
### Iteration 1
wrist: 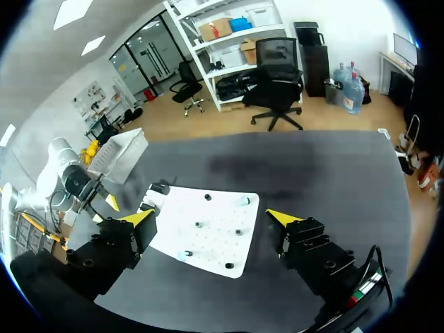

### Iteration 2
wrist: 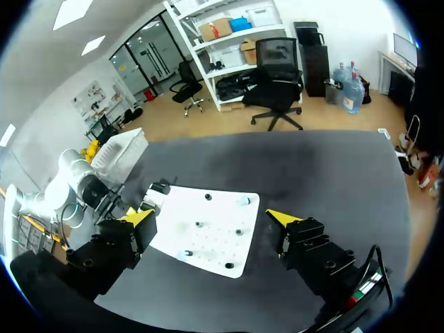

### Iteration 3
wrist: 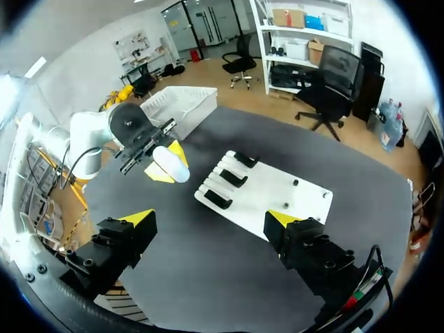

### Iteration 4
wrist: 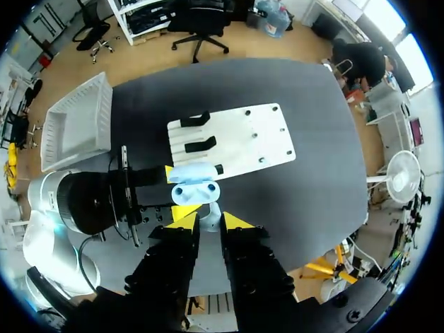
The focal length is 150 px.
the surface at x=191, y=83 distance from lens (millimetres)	358
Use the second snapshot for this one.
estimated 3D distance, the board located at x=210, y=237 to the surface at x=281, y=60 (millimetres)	1568
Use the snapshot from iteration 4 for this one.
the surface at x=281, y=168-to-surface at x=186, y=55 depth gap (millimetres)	811
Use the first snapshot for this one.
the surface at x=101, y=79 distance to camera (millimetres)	2824
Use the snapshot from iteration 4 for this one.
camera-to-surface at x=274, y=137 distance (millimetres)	354
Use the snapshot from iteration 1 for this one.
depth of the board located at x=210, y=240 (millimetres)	246
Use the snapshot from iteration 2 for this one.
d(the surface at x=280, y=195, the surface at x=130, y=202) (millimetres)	414
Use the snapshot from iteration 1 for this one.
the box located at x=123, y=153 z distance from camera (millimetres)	457
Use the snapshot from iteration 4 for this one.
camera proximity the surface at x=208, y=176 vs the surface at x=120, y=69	surface at x=208, y=176
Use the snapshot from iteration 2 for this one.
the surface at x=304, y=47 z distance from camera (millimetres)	1088
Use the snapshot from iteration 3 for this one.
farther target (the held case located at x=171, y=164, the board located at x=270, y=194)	board
